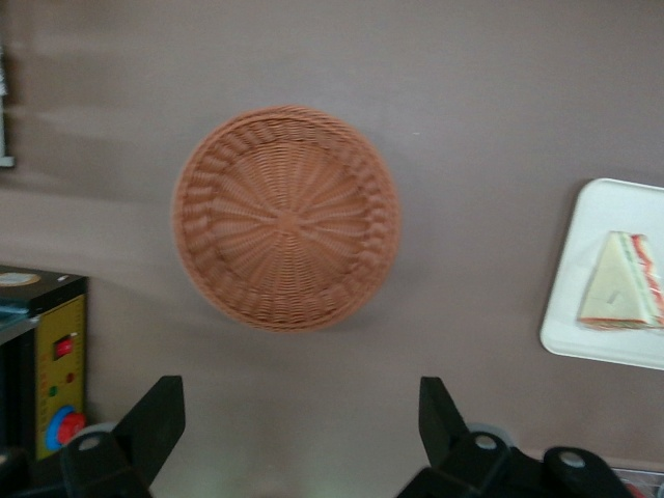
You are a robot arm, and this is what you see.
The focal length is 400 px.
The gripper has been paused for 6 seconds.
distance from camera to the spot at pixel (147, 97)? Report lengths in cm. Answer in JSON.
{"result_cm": 53.9}
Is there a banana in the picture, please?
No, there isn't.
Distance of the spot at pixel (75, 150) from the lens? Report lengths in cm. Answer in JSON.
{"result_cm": 55.2}
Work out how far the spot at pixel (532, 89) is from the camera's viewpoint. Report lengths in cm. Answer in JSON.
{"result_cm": 53.9}
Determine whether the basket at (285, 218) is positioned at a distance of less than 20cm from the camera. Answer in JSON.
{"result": false}
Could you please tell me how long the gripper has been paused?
6 seconds.
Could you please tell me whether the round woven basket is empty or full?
The round woven basket is empty.
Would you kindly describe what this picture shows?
A robot gripper is above a grey surface with a round woven basket in the middle, a sandwich wedge on a white tray to the right, and a black and yellow device with a red and blue button to the left.
